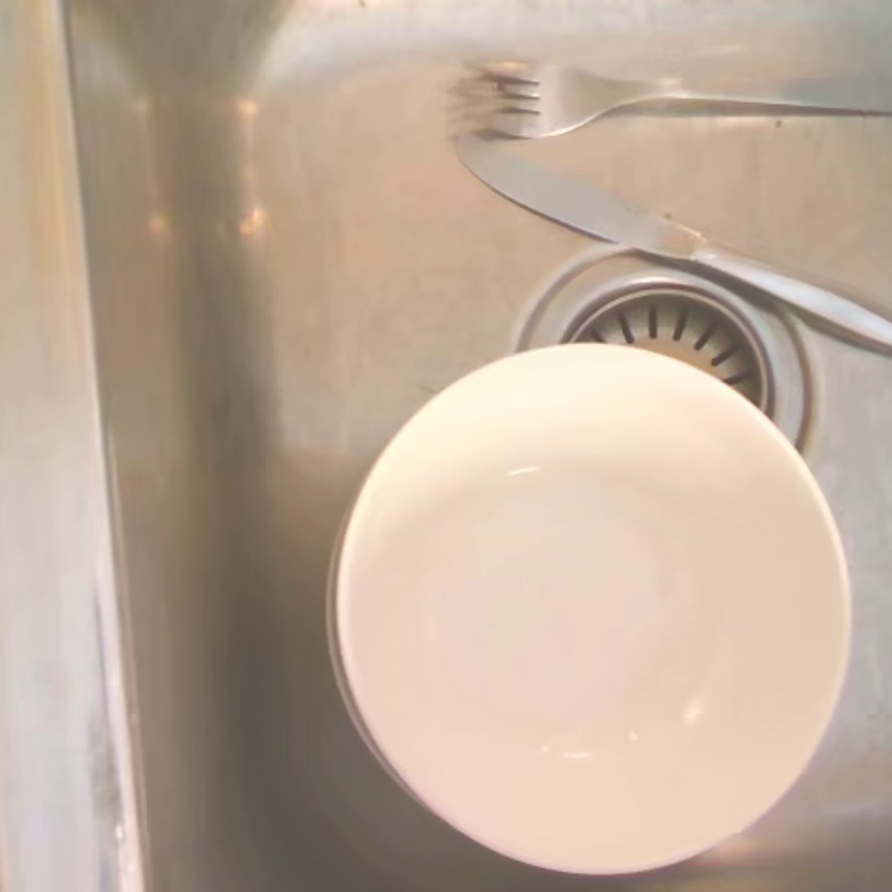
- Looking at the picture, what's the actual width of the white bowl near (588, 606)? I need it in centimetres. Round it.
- Around 16 centimetres across.
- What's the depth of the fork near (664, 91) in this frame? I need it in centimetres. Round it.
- About 45 centimetres from the camera.
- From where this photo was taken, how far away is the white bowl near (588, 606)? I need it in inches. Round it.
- Roughly 14 inches.
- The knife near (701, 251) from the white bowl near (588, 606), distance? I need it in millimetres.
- My estimate is 168 millimetres.
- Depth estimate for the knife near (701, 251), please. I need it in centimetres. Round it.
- I'd estimate 45 centimetres.
